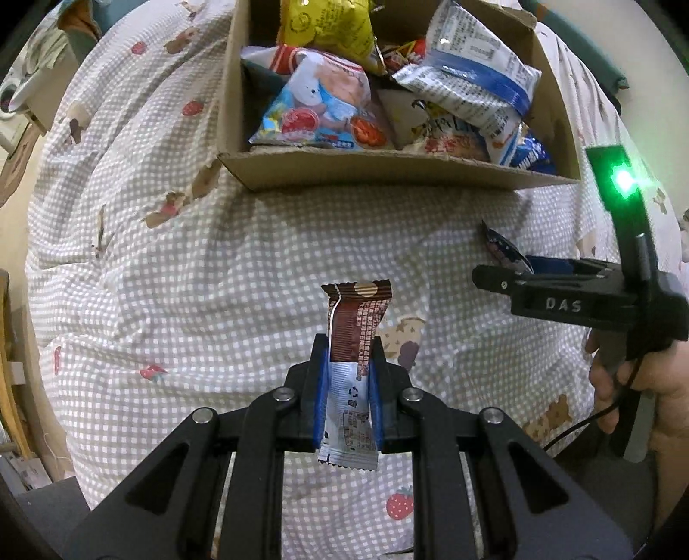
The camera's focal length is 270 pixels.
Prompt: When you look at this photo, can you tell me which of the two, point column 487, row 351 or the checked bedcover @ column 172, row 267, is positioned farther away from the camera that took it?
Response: Point column 487, row 351.

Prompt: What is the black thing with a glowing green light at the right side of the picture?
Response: A handheld gripper device marked DAS

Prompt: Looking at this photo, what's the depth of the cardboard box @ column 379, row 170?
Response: Roughly 15.7 centimeters.

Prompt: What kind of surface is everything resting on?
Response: Things are resting on a rumpled grey-and-white checked fabric with strawberries and little brown animals printed on it.

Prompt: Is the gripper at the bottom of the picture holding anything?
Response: Yes, it has a small brown and white wrapped snack between its jaws.

